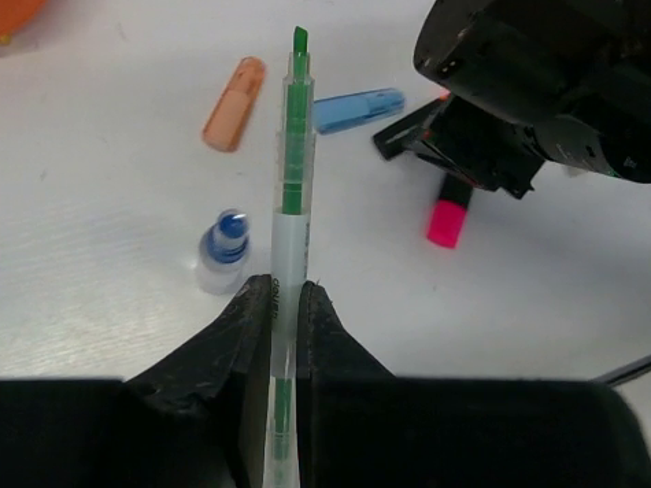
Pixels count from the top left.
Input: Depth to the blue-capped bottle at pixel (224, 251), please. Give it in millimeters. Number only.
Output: 288
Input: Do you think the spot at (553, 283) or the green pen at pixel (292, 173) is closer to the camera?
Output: green pen at pixel (292, 173)
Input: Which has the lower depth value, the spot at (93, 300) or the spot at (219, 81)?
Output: spot at (93, 300)
